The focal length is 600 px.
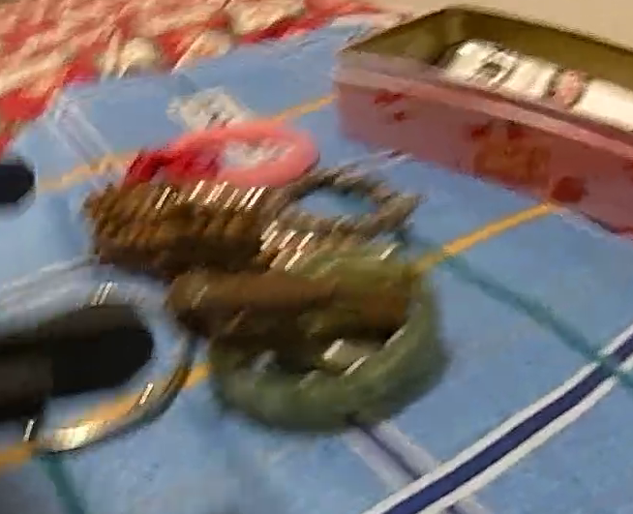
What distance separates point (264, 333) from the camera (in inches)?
6.27

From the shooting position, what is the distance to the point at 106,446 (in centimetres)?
15.5

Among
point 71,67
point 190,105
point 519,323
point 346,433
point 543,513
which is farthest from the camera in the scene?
point 71,67

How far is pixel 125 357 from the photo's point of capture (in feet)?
0.31

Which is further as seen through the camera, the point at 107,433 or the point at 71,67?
the point at 71,67

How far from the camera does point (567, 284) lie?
206 millimetres

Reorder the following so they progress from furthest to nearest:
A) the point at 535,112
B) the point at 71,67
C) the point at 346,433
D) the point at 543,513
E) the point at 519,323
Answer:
the point at 71,67, the point at 535,112, the point at 519,323, the point at 346,433, the point at 543,513

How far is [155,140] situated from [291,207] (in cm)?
10.6

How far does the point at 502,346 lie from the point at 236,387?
0.278 feet

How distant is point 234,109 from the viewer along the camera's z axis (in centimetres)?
34.9

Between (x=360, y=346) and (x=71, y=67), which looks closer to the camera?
(x=360, y=346)

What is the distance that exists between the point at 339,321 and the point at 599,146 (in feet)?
0.47

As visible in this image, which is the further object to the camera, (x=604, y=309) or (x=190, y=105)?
(x=190, y=105)

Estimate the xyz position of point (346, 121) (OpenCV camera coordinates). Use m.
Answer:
(0.016, -0.071, 0.305)

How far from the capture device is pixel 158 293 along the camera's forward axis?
0.692ft

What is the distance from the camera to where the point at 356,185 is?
266mm

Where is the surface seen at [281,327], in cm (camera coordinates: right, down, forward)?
(-1.0, 1.9, 16.0)

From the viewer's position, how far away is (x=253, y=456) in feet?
0.49

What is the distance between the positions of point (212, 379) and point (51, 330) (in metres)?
0.09

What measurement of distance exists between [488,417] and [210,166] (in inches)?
6.82

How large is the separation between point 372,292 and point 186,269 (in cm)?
7.5

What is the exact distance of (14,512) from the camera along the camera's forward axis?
0.13 m

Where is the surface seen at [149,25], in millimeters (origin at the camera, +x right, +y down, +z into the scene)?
(-171, -259, 595)
